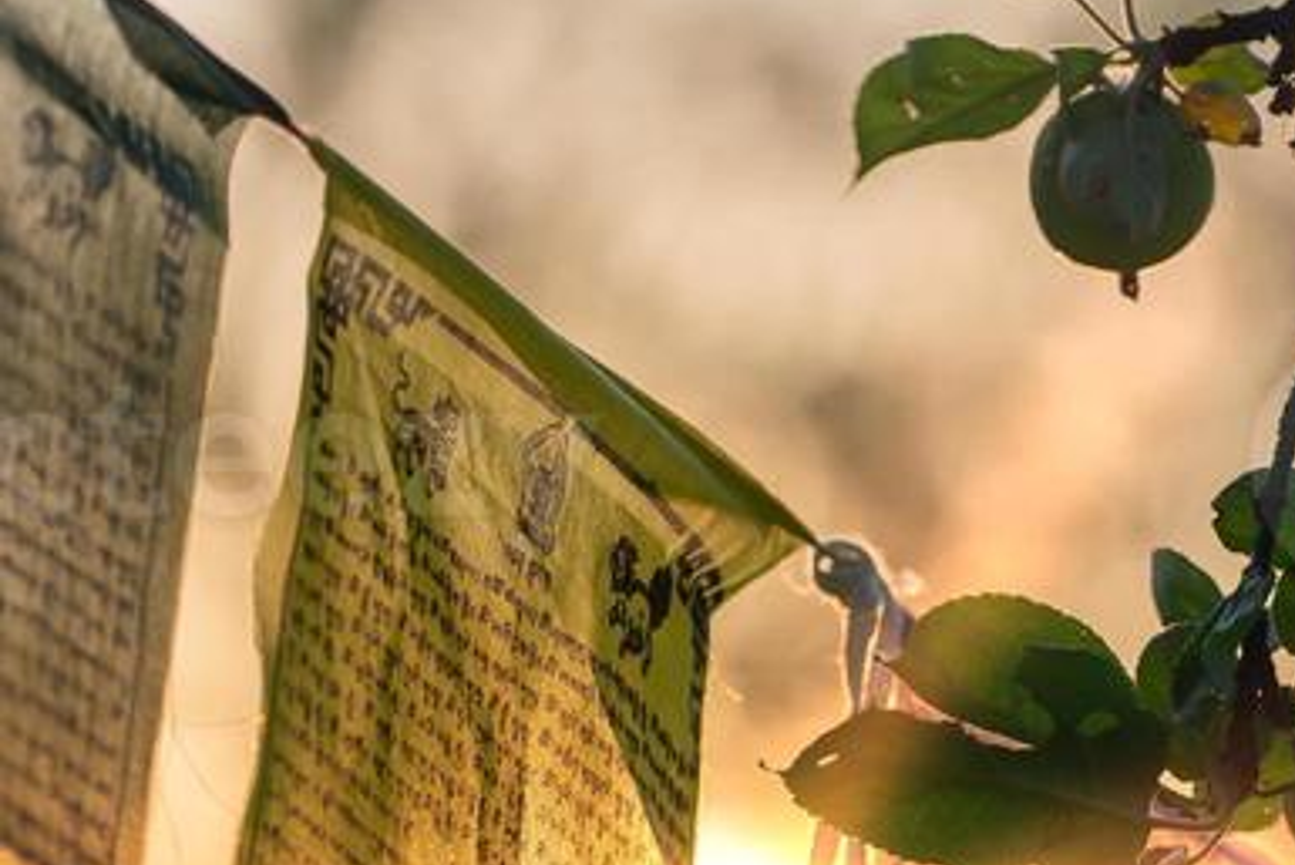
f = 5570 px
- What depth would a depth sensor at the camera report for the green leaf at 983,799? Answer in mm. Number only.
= 853
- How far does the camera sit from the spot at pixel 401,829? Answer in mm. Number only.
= 865
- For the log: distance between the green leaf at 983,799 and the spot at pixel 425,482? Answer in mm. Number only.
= 104
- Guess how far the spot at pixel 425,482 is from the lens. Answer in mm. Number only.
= 877
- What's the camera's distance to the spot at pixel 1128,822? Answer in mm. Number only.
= 846
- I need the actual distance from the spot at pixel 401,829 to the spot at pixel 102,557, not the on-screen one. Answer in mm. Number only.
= 73
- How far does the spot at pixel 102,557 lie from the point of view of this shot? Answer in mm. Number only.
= 819
